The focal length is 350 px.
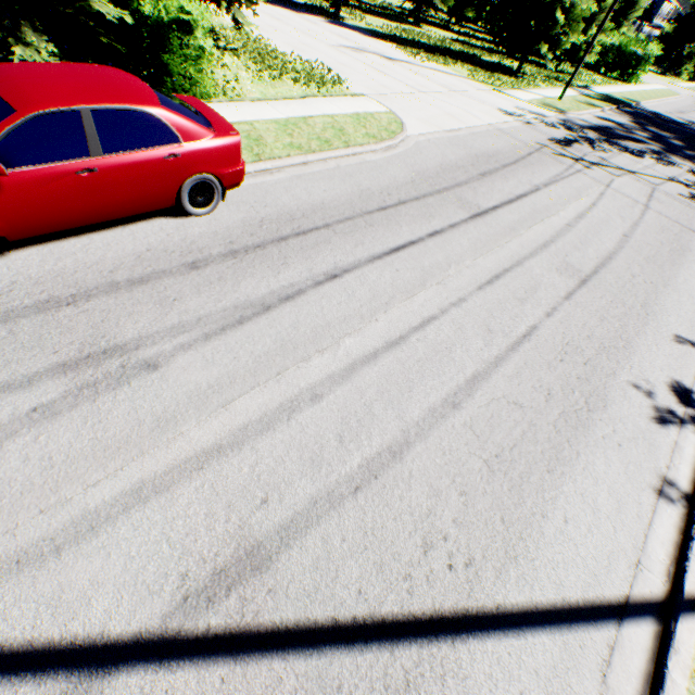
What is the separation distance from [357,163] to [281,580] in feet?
28.5

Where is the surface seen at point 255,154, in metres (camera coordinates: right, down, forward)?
(-1.98, -4.15, 7.48)

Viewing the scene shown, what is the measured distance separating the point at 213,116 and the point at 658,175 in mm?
17095

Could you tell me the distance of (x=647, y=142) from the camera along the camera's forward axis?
1761 cm

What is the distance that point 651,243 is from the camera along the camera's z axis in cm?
922

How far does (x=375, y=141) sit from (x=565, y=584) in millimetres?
10062

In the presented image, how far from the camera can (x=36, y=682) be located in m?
2.26

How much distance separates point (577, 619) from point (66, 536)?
4.46 meters

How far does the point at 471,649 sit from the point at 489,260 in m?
6.12

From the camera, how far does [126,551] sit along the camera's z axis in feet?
9.17

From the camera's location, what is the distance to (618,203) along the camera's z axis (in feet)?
35.1

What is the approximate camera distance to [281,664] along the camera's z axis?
2.57 meters

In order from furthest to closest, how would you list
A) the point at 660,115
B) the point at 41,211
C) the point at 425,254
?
1. the point at 660,115
2. the point at 425,254
3. the point at 41,211

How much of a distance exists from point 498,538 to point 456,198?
297 inches

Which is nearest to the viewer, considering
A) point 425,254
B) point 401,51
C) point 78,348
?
point 78,348

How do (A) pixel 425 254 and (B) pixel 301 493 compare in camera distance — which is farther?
(A) pixel 425 254

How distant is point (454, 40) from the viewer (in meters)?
27.0

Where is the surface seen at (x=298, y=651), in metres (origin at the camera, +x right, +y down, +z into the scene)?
(-0.37, 2.30, 2.63)

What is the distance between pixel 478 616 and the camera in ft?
9.93

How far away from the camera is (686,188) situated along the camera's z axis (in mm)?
13570

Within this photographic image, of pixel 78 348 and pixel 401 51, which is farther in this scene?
pixel 401 51

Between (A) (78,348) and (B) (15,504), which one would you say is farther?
(A) (78,348)

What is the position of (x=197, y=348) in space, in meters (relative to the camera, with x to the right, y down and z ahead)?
(-1.80, 0.01, 4.16)
